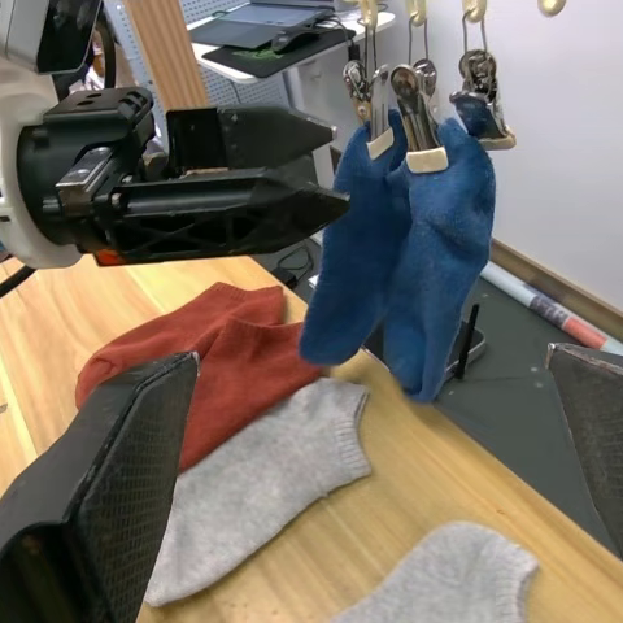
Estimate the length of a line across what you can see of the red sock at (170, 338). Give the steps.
Actual size ≈ 18.3 cm
Opposite edges: (78, 380), (281, 288)
Apparent size = sqrt((281 - 78)^2 + (380 - 288)^2) = 223 px
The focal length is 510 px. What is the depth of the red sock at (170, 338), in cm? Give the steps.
Distance from the camera = focal length * actual size / apparent size = 510 * 18.3 / 223 = 41.9 cm
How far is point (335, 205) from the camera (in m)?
0.165
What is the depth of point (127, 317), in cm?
49.0
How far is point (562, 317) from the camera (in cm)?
124.2
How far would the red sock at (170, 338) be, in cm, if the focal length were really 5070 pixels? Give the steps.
Distance from the camera = focal length * actual size / apparent size = 5070 * 18.3 / 223 = 416.1 cm
